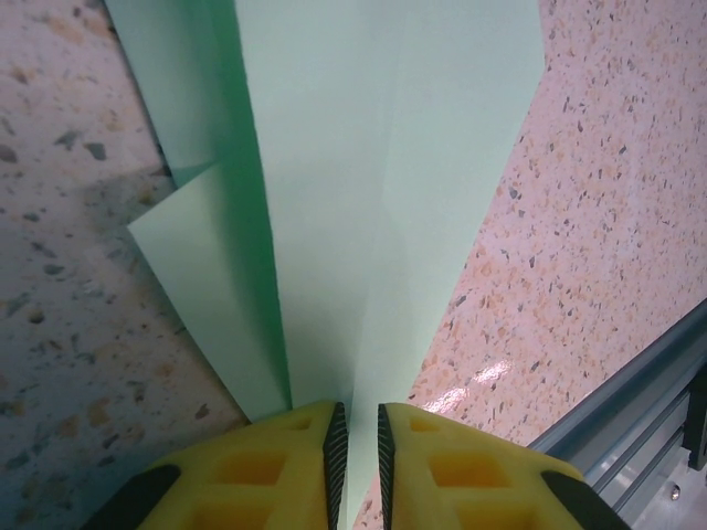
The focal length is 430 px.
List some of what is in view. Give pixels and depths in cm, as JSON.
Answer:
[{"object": "paper", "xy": [355, 167], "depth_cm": 8.2}]

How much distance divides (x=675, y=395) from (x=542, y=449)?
15.2cm

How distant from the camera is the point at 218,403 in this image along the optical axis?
3.04 inches

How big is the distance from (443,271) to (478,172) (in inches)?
1.03

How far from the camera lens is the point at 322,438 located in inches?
2.79

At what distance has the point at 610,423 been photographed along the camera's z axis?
7.86 inches

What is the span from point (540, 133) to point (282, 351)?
0.314ft

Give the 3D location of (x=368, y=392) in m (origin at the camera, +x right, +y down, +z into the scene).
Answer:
(0.003, 0.029, 0.096)

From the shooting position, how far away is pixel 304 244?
7.7 centimetres

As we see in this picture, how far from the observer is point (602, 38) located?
134mm

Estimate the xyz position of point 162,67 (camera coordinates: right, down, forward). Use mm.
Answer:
(-28, -29, 62)

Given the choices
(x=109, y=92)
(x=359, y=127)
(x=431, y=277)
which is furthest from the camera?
(x=431, y=277)

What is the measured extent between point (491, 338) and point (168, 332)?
3.58 inches

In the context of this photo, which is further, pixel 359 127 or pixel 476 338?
pixel 476 338

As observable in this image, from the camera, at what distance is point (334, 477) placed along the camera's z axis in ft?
0.264

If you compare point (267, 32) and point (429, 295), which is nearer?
point (267, 32)

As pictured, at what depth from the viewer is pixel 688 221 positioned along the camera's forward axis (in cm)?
21.3

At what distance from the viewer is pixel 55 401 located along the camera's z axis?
0.062 metres
